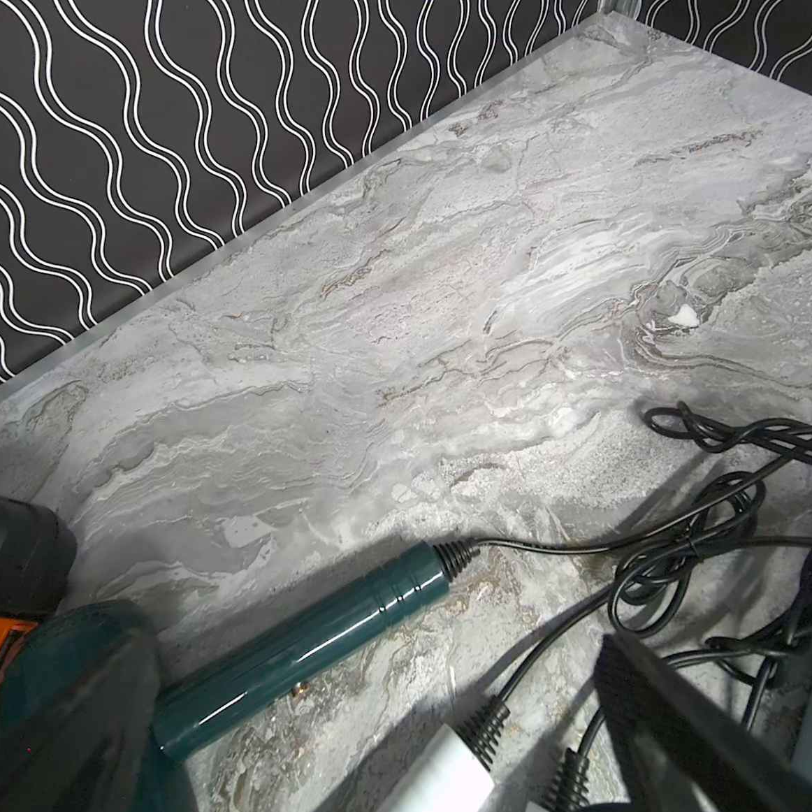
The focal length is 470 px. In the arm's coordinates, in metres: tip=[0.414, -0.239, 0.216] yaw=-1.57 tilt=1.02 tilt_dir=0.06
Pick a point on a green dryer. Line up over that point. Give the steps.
Green dryer: pixel (299, 648)
Where the gripper would land: (414, 686)
Error right in the image ≈ -0.059 m
Error up in the image ≈ 0.016 m
Image right, in the arm's axes = (cos(yaw), sin(yaw)) = (cos(-1.57), sin(-1.57)) = (0.001, -1.000)
Image up, in the arm's axes = (-sin(yaw), cos(yaw)) = (1.000, 0.001)
Move = error right × image right + error up × image up = -0.059 × (0.001, -1.000) + 0.016 × (1.000, 0.001) = (0.016, 0.059) m
New position = tip + move = (0.414, -0.239) + (0.016, 0.059) = (0.430, -0.180) m
Distance to move = √(0.016² + 0.059²) = 0.061 m
Lined up before the move (within 0.02 m)? 0.061 ≥ 0.02, so no
